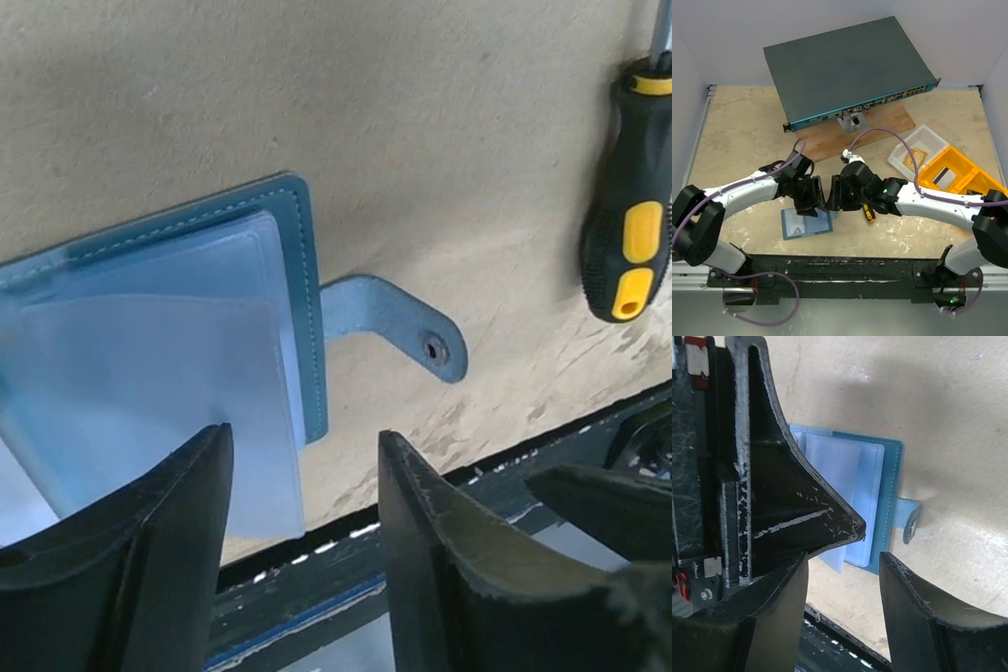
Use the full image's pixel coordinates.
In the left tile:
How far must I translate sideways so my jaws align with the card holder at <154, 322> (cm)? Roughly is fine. Left 3 cm.
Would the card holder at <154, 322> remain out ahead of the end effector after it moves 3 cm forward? No.
